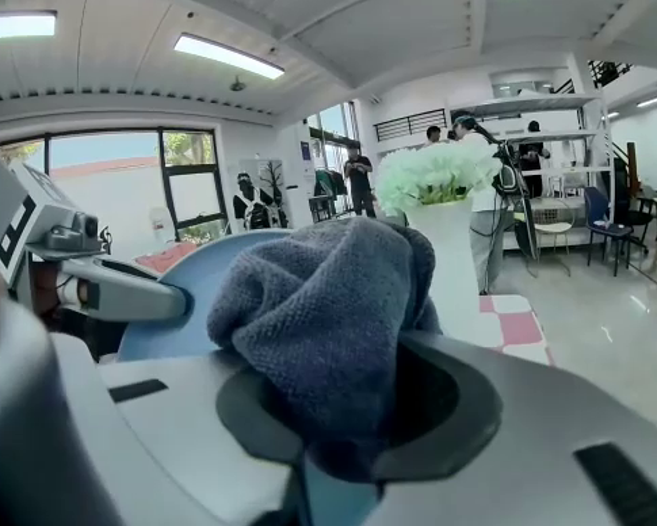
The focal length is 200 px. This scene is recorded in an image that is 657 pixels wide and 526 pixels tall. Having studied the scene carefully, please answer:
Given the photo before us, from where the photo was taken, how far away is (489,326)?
0.290m

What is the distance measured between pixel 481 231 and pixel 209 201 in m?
3.840

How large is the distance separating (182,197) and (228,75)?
192.3 centimetres

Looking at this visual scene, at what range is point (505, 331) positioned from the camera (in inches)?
10.31

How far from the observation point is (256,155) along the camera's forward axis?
3485 millimetres

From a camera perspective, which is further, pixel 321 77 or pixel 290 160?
pixel 290 160

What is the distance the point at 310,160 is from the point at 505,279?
15.187ft

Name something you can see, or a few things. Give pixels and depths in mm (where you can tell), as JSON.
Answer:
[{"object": "bunched cloth", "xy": [329, 320], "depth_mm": 72}, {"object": "plate", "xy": [187, 279]}]

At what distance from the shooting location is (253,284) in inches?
3.13

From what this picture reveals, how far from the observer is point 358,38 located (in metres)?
1.514

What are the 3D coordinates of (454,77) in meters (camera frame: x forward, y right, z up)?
(3.853, 3.627, 5.525)

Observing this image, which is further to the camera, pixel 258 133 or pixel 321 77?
pixel 258 133

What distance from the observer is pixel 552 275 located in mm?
1260

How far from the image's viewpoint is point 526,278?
1.415 metres

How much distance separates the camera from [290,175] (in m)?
4.155

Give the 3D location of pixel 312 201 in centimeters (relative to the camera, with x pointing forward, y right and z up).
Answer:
(454.1, -39.5, 138.7)

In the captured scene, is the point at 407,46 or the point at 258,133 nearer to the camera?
the point at 407,46

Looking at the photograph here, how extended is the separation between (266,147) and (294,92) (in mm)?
1195
